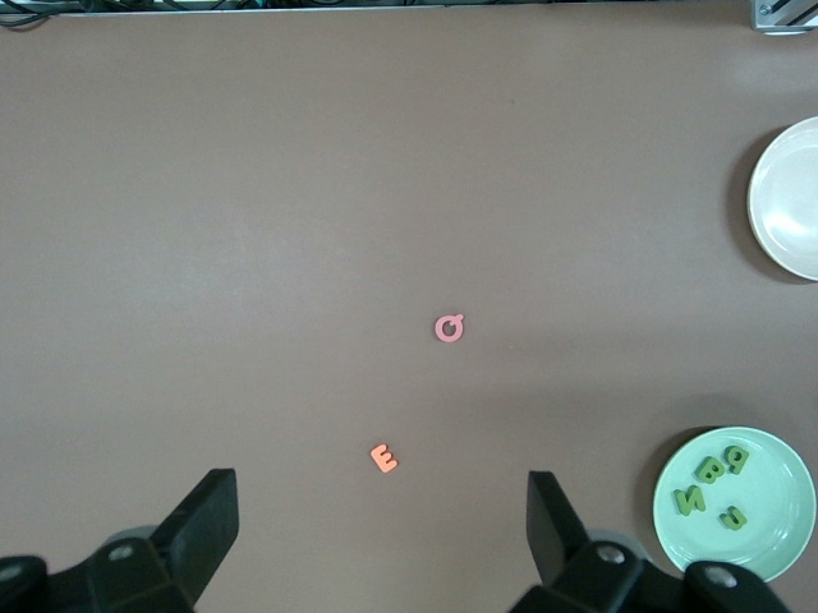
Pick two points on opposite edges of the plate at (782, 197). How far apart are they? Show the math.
Physical span ~ 16.1 cm
Opposite edges: (782, 133), (782, 266)
Span in pixels = 266 - 133 = 133 px
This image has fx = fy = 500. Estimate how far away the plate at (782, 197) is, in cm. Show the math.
Depth = focal length * physical span / span in pixels = 500 * 16.1 / 133 = 60.5 cm
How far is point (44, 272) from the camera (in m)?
0.60
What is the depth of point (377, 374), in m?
0.61
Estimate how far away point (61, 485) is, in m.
0.60
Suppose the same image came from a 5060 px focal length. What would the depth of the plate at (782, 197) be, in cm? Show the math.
Depth = focal length * physical span / span in pixels = 5060 * 16.1 / 133 = 612.5 cm
